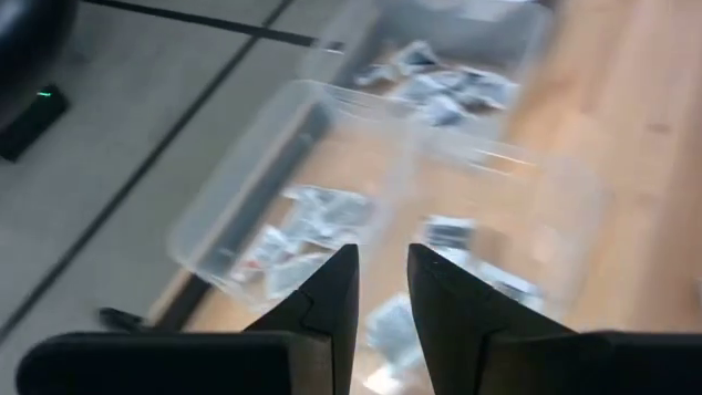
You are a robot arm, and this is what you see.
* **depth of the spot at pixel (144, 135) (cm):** 180
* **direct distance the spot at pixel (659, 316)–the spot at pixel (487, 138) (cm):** 19
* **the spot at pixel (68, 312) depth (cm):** 141
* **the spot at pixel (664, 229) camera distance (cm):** 27
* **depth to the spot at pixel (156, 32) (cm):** 226
